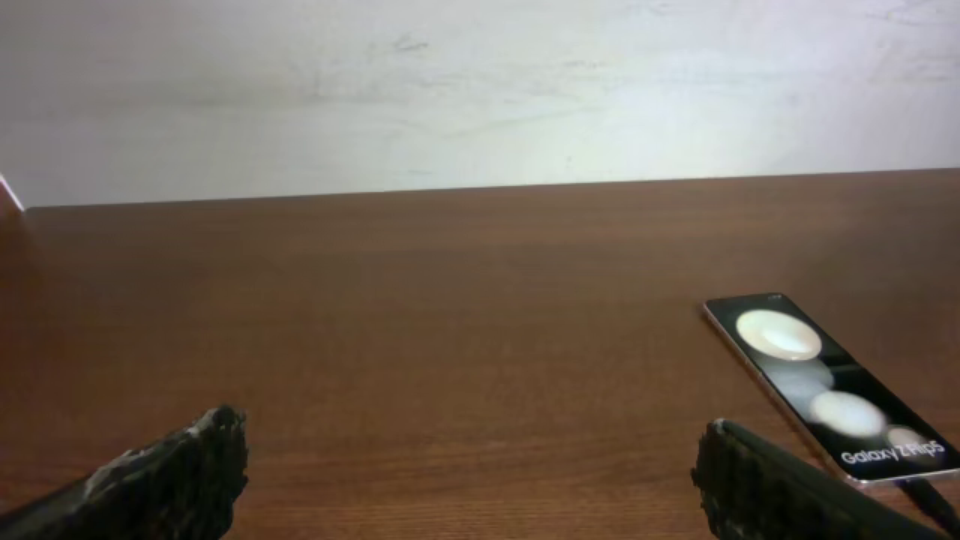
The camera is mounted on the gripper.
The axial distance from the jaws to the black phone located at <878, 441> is 14 centimetres.
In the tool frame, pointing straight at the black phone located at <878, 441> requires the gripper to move down.
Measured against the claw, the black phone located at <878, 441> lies right.
